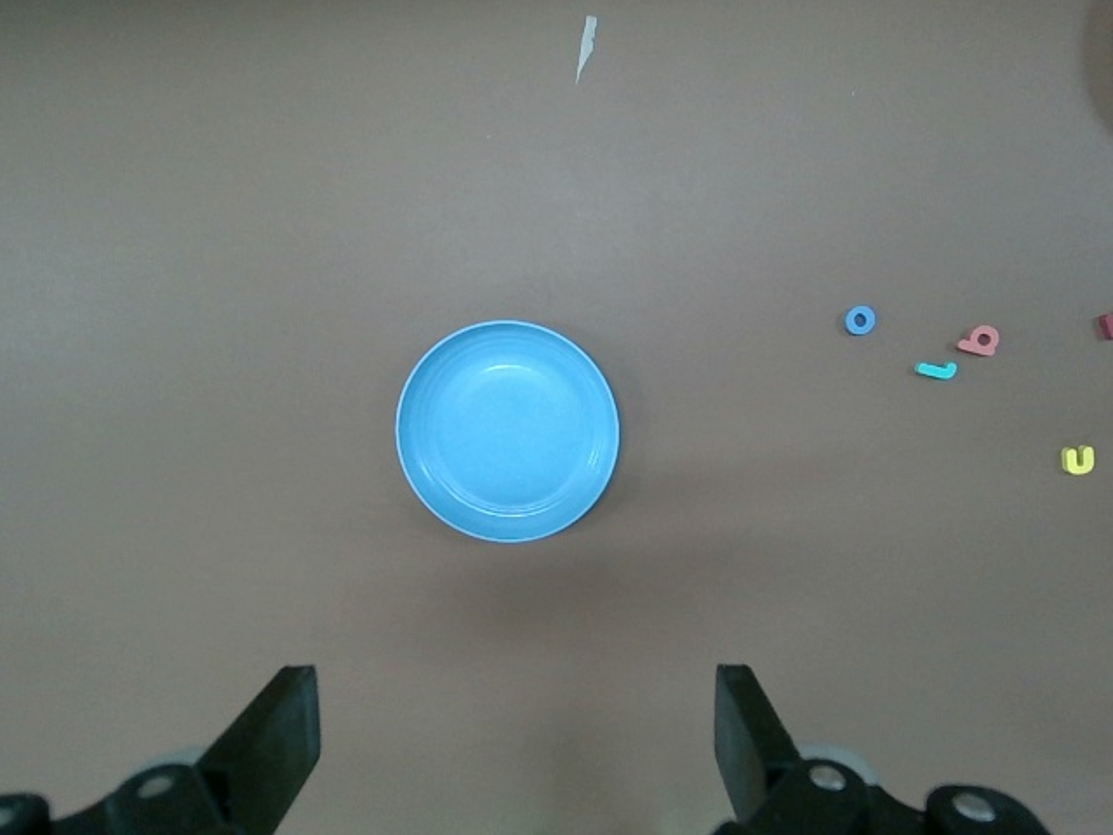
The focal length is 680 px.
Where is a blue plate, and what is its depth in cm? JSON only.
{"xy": [508, 413], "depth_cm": 60.8}
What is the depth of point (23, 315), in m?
0.620
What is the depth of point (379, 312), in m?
0.606
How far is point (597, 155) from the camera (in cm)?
57.8
